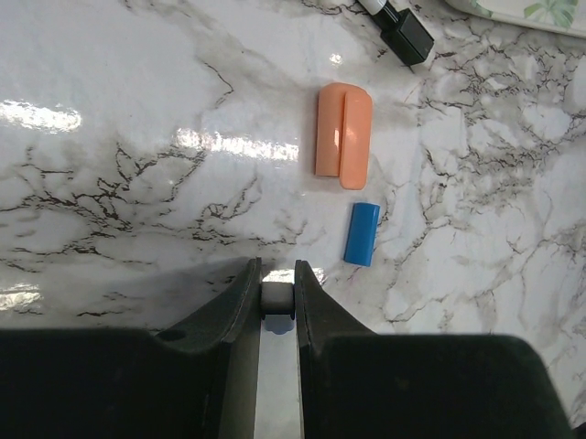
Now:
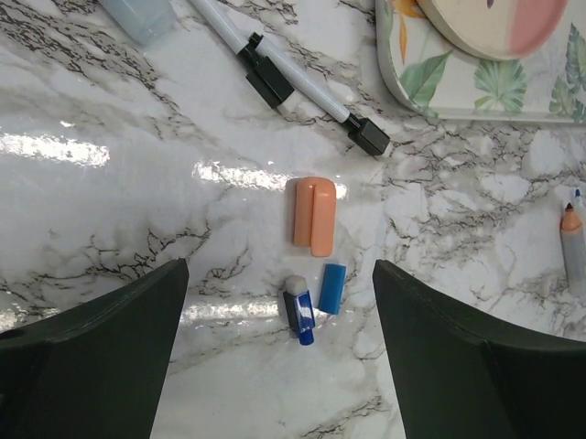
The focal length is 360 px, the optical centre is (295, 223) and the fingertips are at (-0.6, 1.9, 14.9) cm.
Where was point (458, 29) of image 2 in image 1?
out of view
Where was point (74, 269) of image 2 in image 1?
[4, 198]
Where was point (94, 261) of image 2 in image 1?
[36, 186]
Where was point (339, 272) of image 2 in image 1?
[370, 213]
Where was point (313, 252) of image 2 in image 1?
[343, 184]
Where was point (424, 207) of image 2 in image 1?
[463, 138]
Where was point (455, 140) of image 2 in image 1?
[499, 57]
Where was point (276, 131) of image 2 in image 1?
[290, 18]
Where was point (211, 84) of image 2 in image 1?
out of view
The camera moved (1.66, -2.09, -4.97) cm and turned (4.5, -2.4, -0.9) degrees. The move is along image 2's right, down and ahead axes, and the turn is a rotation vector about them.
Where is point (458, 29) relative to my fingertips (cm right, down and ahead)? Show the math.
Match in image 1: out of view, so can't triangulate
Depth ~ 25.3 cm
Right of the camera ~ 11.6 cm
Down from the camera ~ -13.9 cm
Offset = (right, down, depth) - fingertips = (11.6, -13.9, 25.3) - (-0.6, 1.9, 14.9) = (12.2, -15.8, 10.4) cm
Between the fingers? no
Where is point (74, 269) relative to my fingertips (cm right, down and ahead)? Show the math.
Match in image 1: (4, 198)
Lens distortion: small
Corrected for the turn = (4, 198) rotated by (-4.5, 2.4, 0.9) degrees = (29, 222)
Parallax in y = 222 - 269 = -47 px
Pixels from centre = 222 - 223 = -1 px
Depth = (focal length * move down - pixels from centre * move ahead) / parallax = (360 * (-2.09) - (-1) * (-4.97)) / (-47) = (-752.4 - 4.97) / (-47) = -757.37 / (-47) = 16.1 cm
Right of the camera = (x - centre x) * depth / focal length = (74 - 295) * 16.1 / 360 = -9.9 cm
Down from the camera = (y - centre y) * depth / focal length = (269 - 223) * 16.1 / 360 = 2.1 cm
Offset = (right, down, depth) - fingertips = (-9.9, 2.1, 16.1) - (-0.6, 1.9, 14.9) = (-9.3, 0.2, 1.2) cm
Between the fingers? no
